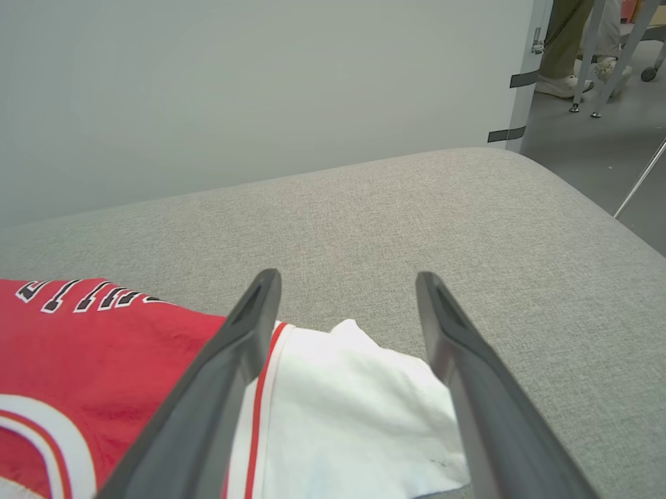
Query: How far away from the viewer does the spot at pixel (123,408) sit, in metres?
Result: around 0.190 metres
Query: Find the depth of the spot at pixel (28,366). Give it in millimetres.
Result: around 210 millimetres
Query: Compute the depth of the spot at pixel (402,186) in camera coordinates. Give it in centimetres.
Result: around 37.7 centimetres
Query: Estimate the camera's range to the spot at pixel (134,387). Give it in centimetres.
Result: around 19.5 centimetres
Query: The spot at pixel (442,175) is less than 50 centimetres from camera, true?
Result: yes
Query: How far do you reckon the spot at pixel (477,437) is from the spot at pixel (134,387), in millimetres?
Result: around 197 millimetres
